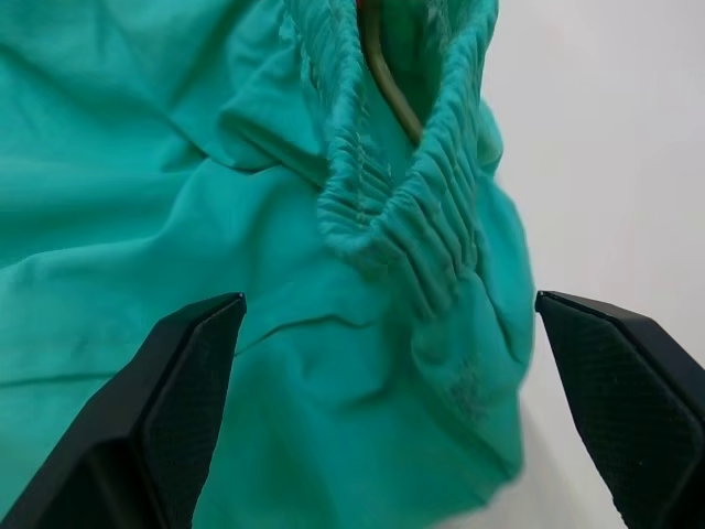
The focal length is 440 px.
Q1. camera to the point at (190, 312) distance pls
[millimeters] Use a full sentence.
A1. The distance from the camera to the point at (190, 312) is 83 millimeters.

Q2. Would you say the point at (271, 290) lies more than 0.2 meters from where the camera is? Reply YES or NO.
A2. NO

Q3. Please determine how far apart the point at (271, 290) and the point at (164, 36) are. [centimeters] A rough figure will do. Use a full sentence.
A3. A straight line from the point at (271, 290) to the point at (164, 36) would be 9 centimeters long.

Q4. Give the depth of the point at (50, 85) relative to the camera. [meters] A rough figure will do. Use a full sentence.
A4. The point at (50, 85) lies at roughly 0.14 meters from the camera.

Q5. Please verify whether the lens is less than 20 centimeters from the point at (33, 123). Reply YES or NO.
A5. YES

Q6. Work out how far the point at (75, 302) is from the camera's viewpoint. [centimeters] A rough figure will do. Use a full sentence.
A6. The point at (75, 302) is at a depth of 12 centimeters.

